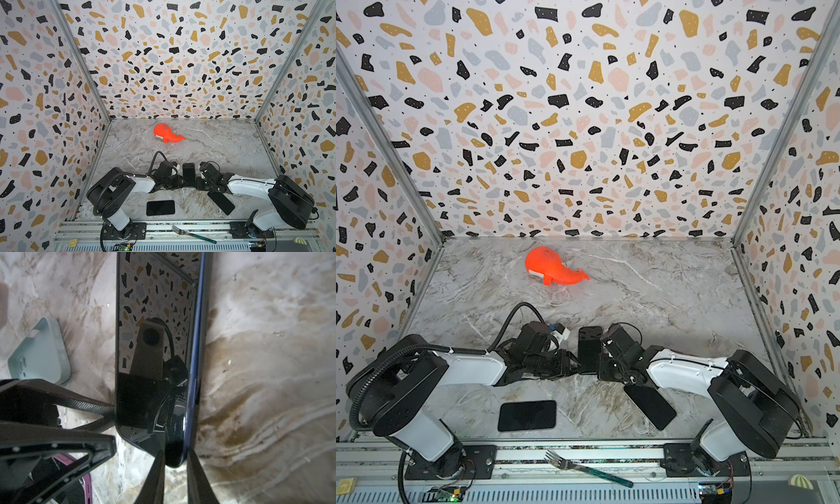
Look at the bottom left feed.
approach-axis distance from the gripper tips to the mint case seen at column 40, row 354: 5.1 inches
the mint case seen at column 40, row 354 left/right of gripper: left
